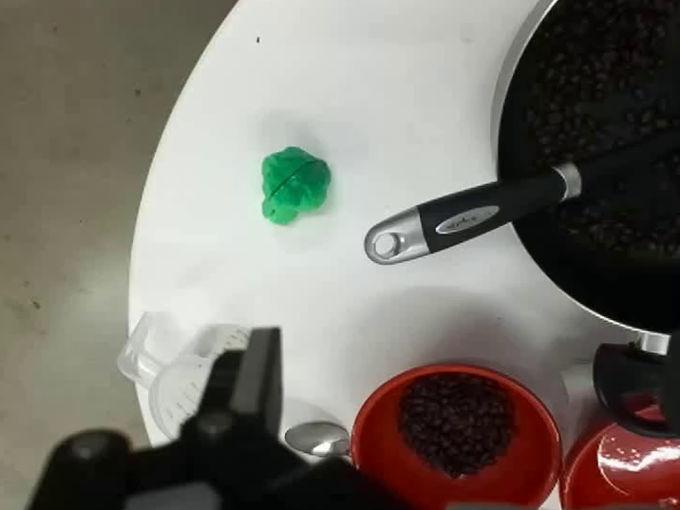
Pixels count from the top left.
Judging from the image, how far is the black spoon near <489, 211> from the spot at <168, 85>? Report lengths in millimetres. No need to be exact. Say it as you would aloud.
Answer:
one thousand eighty-one millimetres
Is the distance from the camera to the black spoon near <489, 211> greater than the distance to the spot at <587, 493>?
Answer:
nope
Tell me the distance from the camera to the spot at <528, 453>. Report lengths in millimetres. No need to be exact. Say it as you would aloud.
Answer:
five hundred ninety-one millimetres
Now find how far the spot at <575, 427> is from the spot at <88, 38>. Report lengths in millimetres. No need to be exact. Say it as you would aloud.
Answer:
one thousand one hundred fifty-nine millimetres
